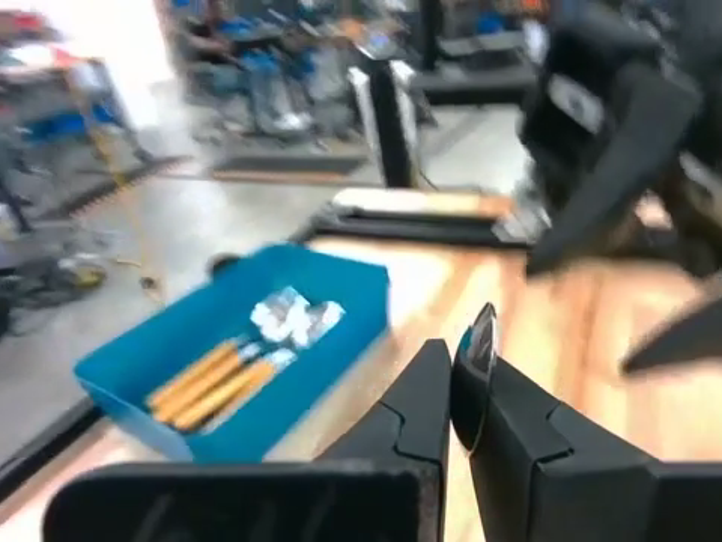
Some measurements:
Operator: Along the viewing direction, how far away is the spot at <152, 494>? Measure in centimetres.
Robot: Approx. 3.6 centimetres
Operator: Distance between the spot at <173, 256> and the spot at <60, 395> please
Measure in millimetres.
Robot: Approx. 1111 millimetres
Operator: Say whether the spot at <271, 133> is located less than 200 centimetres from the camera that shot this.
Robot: No
